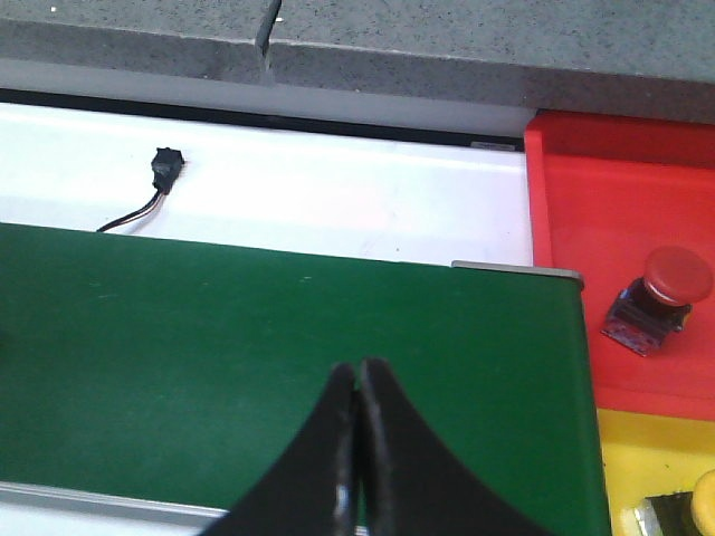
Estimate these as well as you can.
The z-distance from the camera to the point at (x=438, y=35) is 42.4 cm.
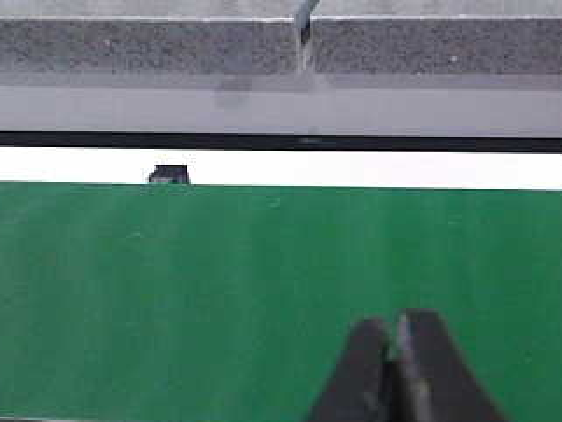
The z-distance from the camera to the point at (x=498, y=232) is 34.8 cm.
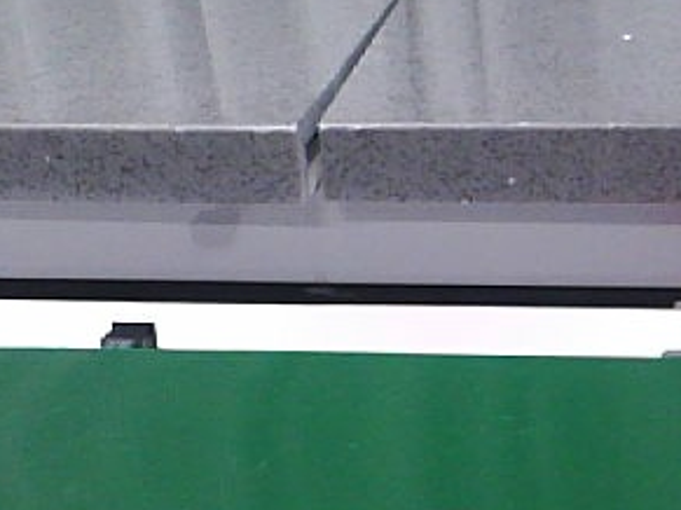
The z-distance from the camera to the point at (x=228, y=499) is 32.2 cm.
